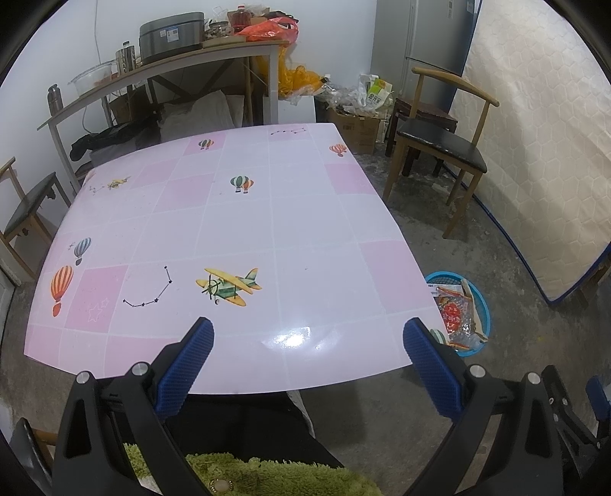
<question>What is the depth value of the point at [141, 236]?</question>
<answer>approx. 27.3 cm</answer>
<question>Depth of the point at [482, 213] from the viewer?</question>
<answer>approx. 115.2 cm</answer>
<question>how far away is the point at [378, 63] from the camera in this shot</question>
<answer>approx. 142.7 cm</answer>
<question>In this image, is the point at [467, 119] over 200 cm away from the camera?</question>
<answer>no</answer>
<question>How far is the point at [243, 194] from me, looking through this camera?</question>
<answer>approx. 33.6 cm</answer>
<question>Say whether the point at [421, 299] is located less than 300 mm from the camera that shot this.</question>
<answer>yes</answer>
